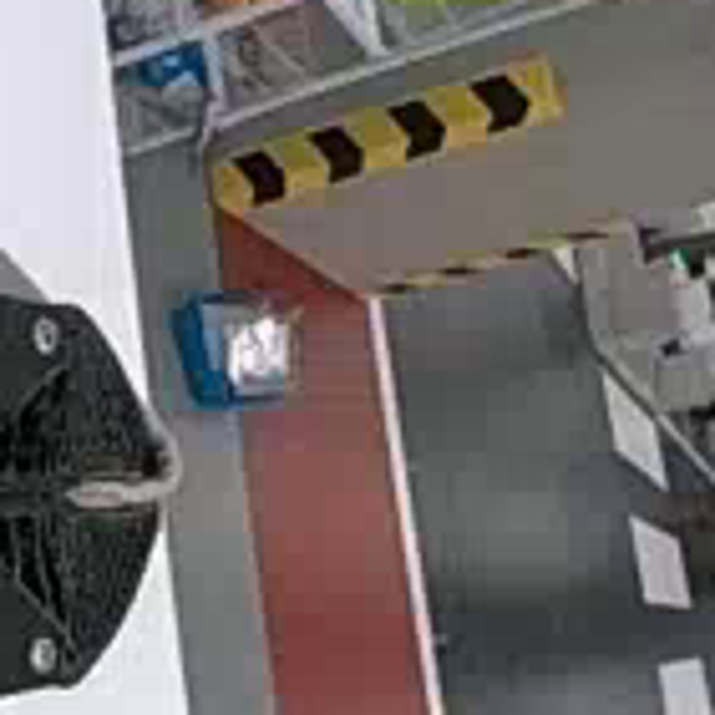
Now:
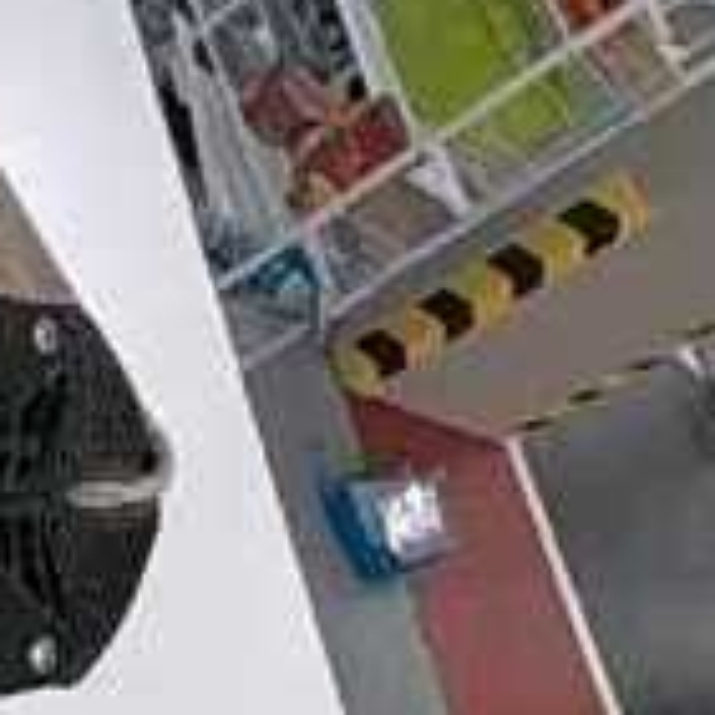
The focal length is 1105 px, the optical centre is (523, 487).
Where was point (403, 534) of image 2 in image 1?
[245, 367]
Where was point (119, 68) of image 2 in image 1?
out of view
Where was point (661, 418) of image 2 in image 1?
[524, 311]
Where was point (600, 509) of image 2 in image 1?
[446, 387]
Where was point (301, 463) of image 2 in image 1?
[159, 271]
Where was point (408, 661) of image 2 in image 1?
[225, 494]
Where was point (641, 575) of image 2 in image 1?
[471, 459]
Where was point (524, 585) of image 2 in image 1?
[356, 444]
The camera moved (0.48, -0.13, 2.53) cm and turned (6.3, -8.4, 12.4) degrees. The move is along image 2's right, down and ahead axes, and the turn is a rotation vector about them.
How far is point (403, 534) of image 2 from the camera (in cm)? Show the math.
In image 1: (245, 367)
Lens distortion: small
Corrected for the turn = (245, 367) rotated by (-6.3, 8.4, -12.4) degrees = (406, 533)
Shift in x = 406 - 403 = 3 px, too small to triangulate
Depth by eye ≈ 226.6 cm
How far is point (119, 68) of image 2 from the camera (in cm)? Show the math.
In image 1: out of view, so can't triangulate
Depth by eye ≈ 69.0 cm
